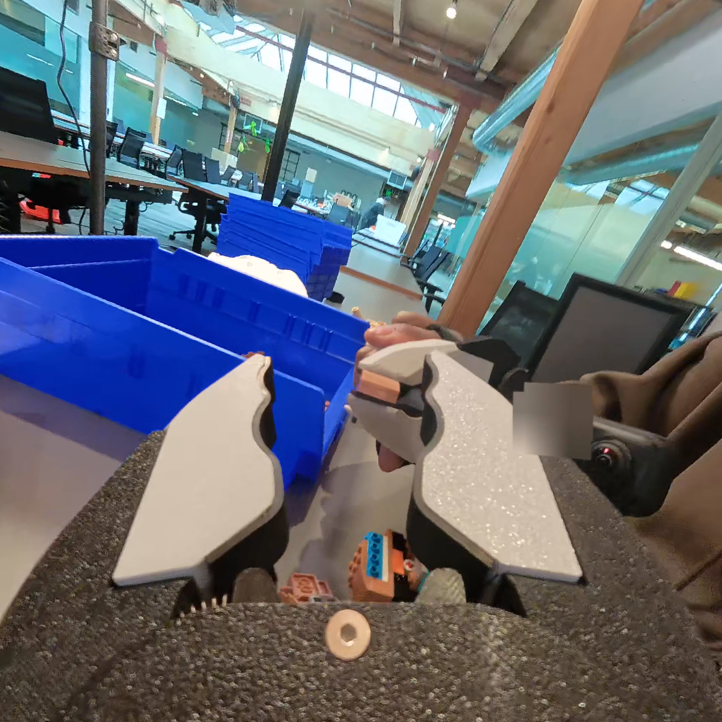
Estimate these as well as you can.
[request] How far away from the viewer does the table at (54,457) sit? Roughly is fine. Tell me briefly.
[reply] Roughly 0.24 metres.
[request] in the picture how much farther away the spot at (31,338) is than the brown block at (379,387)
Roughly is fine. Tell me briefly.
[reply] Around 0.12 metres deeper.
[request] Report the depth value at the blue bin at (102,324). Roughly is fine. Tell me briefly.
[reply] About 0.25 metres.
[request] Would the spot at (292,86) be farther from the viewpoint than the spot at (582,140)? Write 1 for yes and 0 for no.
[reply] 0
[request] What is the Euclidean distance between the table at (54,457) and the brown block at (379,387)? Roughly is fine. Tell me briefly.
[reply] Around 0.24 metres, point to point.
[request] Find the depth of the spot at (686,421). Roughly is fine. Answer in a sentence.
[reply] It's 0.33 metres away.
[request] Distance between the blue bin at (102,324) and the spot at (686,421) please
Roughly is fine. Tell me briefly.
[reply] Around 0.47 metres.
